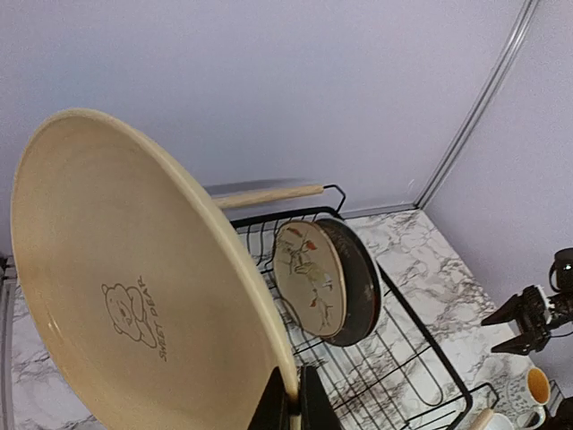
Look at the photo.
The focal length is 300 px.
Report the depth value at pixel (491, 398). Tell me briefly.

48.3 centimeters.

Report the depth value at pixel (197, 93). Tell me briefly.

43.3 centimeters.

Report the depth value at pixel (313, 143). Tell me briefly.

61.0 centimeters.

